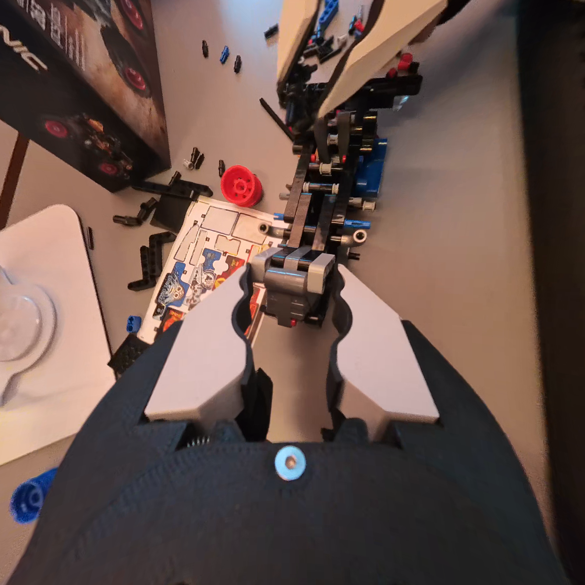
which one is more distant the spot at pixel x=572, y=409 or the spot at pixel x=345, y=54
The spot at pixel x=572, y=409.
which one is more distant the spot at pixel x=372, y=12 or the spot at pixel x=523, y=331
The spot at pixel x=523, y=331.
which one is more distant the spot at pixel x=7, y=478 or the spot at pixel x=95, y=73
The spot at pixel x=7, y=478.
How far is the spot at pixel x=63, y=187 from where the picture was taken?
26.4 centimeters.
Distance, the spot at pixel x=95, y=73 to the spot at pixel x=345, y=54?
17.9 centimeters.
